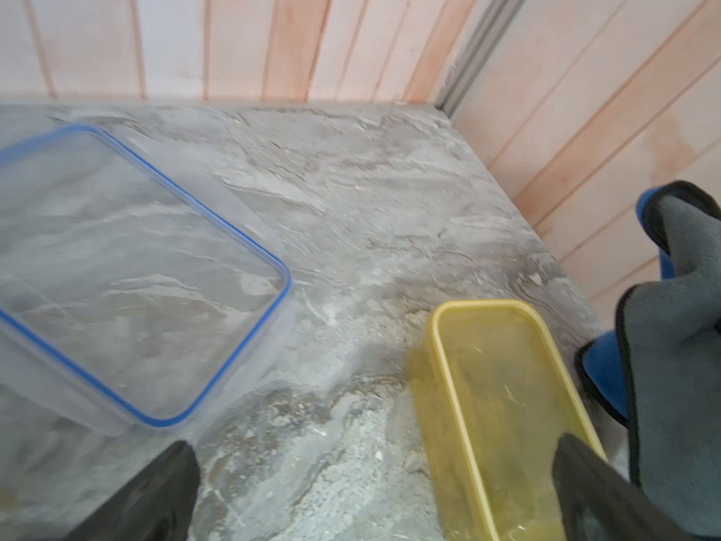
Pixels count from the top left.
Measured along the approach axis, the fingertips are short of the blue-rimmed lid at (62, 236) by 18.0 centimeters.
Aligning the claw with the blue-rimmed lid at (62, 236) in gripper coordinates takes 23.2 centimeters left and 2.4 centimeters down.
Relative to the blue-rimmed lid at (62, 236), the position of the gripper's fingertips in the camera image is lower.
